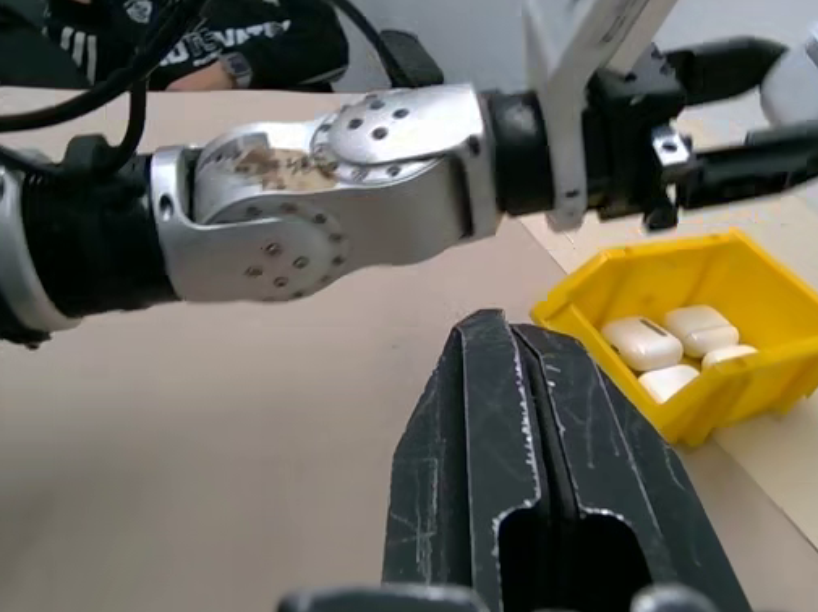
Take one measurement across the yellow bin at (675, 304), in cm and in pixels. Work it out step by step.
Actual size ≈ 15.0 cm
Edges: (613, 249), (789, 406)
Size in pixels = √((789 − 613)² + (406 − 249)²) = 236 px
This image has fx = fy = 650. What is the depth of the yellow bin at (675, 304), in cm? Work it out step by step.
Distance from the camera = focal length × actual size ÷ size in pixels = 650 × 15.0 ÷ 236 = 41.3 cm
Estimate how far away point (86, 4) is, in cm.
101.4
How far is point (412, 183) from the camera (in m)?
0.223
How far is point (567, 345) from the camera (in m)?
0.082
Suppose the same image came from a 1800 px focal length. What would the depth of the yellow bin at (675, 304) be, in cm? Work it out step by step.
Distance from the camera = focal length × actual size ÷ size in pixels = 1800 × 15.0 ÷ 236 = 114.4 cm
